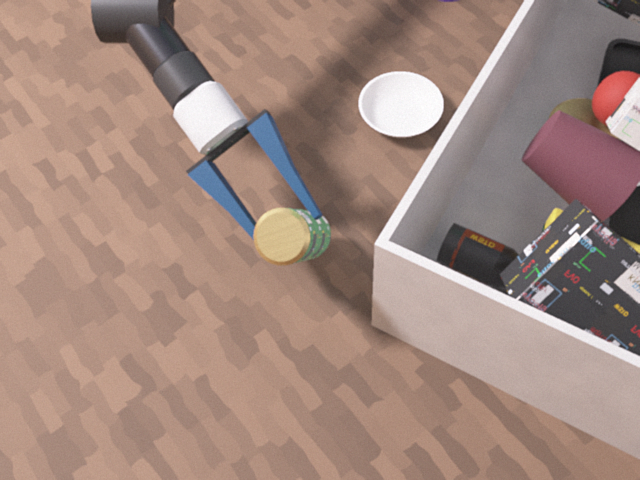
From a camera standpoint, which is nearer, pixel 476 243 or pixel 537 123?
pixel 476 243

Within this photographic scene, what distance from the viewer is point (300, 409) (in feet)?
2.400

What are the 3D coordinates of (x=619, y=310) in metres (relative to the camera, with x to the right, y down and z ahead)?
(0.261, 0.061, 0.637)

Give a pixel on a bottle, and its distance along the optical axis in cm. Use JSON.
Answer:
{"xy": [476, 255], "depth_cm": 75.9}

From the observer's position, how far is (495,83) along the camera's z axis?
77.6 centimetres

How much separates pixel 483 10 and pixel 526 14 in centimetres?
25.2

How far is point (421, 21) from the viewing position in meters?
1.000

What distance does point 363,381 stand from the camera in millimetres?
743

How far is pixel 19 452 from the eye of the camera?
72.2 cm

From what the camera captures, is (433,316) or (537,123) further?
(537,123)

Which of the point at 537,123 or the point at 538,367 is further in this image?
the point at 537,123

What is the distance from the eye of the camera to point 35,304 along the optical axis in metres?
0.805

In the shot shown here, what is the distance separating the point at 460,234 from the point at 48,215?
47.9 centimetres

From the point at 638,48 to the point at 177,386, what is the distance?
71.2 cm

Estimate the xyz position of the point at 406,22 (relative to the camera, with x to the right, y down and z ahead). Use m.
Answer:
(0.118, -0.297, 1.001)

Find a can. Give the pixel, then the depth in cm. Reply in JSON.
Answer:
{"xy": [290, 236], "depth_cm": 66.5}

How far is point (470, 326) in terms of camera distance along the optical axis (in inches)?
25.88

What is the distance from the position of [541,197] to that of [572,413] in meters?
0.263

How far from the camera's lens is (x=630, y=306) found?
25.00 inches
